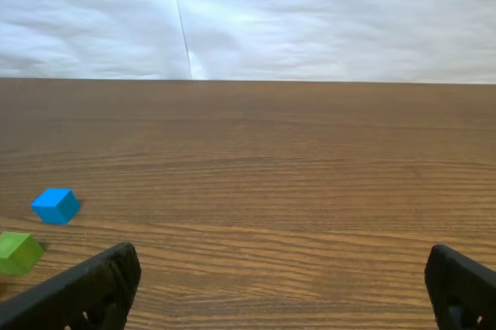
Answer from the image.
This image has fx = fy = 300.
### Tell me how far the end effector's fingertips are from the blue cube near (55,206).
0.300 m

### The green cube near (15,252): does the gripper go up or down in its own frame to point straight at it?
down

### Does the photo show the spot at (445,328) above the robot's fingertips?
no

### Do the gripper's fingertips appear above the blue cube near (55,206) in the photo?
no

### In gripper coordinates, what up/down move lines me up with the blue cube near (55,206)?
down by 0.101 m

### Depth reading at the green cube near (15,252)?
0.251 m

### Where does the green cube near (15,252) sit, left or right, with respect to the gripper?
left

